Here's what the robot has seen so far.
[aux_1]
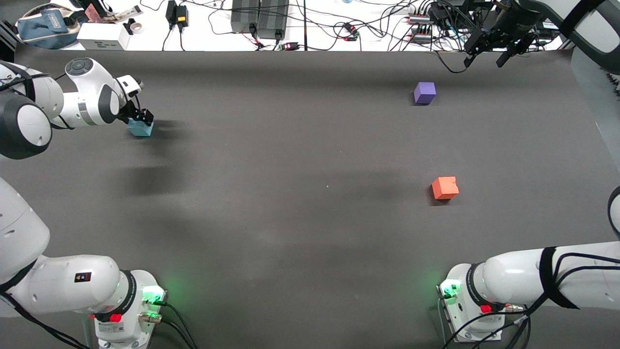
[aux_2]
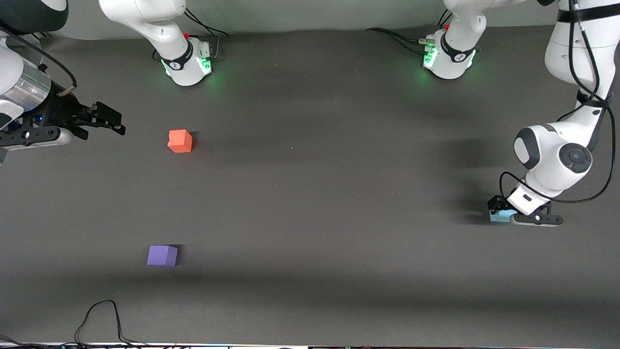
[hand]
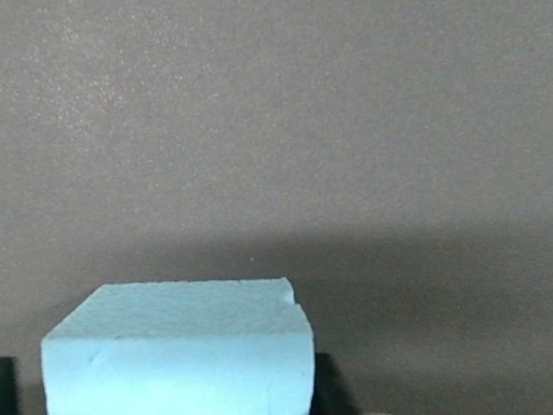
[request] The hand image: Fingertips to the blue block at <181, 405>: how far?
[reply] 5.3 cm
